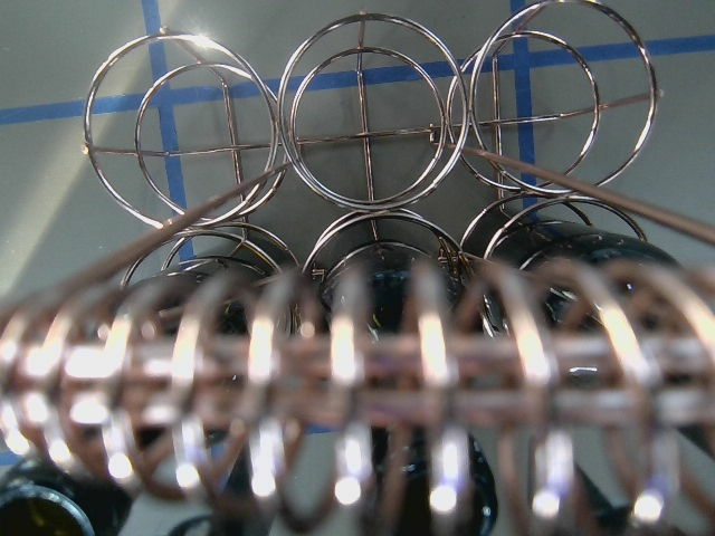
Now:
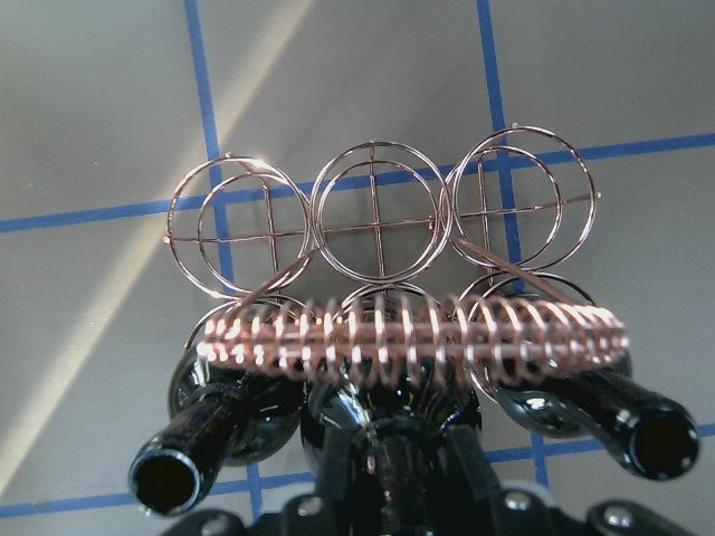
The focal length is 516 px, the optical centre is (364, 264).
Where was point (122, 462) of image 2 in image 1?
hidden
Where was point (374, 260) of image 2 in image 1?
[362, 180]
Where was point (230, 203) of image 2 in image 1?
[179, 104]
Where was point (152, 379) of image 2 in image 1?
hidden
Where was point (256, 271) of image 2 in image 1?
[214, 192]
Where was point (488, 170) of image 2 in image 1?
[503, 68]
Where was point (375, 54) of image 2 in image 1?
out of view
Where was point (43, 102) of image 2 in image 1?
out of view
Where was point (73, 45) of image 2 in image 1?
out of view
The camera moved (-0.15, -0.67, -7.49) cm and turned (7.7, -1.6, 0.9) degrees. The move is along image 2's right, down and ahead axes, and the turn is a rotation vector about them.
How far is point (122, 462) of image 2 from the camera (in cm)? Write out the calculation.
Same point in image 1: hidden, so can't triangulate
Estimated depth ≈ 43.1 cm
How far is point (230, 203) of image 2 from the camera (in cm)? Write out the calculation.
Same point in image 1: (179, 104)
Lens distortion: small
Without the rotation = (179, 104) rotated by (-7.7, 1.6, -0.9) degrees = (199, 181)
Parallax in x = 199 - 230 = -31 px
Pixels from centre = 199 - 364 = -165 px
Depth = (focal length × move right - pixels from centre × move ahead) / parallax = (516 × (-0.15) - (-165) × (-7.49)) / (-31) = (-77.4 - 1235.85) / (-31) = -1313.25 / (-31) = 42.4 cm
